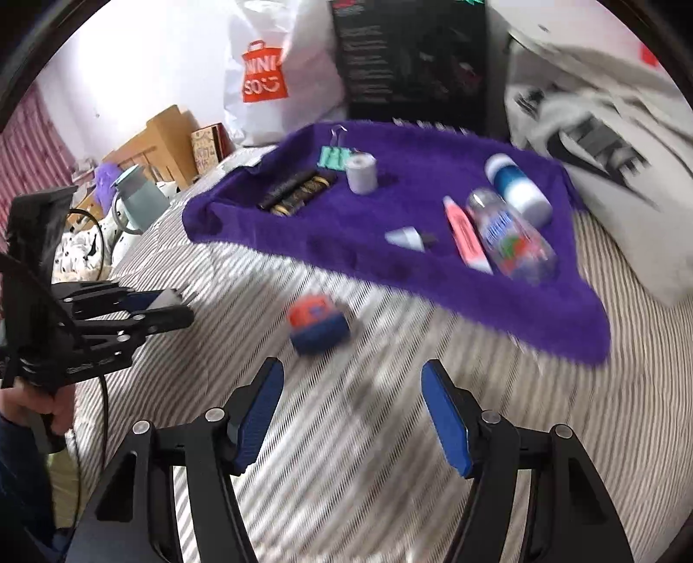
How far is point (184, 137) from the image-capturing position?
2.064ft

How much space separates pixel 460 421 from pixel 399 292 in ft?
0.380

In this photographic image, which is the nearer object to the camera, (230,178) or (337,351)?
(337,351)

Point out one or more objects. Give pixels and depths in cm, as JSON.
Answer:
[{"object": "small blue-lidded jar", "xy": [318, 325], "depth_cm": 15.5}, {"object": "pink tube", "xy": [466, 238], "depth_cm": 18.0}, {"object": "kettle", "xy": [139, 199], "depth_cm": 47.9}]

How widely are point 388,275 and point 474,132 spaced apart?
0.273 metres

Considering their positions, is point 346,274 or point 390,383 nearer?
point 390,383

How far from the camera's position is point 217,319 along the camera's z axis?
7.66 inches

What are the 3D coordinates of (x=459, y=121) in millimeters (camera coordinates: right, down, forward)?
(145, -232, 281)

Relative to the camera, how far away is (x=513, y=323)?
139mm

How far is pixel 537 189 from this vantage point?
171 millimetres

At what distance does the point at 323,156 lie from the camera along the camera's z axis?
0.288 metres

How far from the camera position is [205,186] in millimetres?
356

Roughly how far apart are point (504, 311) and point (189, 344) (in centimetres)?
22.8

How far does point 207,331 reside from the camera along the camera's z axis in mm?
189

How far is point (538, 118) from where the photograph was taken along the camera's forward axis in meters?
0.195

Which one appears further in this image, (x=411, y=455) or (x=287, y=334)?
(x=287, y=334)

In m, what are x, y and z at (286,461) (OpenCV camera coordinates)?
(-0.037, 0.094, 0.126)

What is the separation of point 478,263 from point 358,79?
1.060 ft
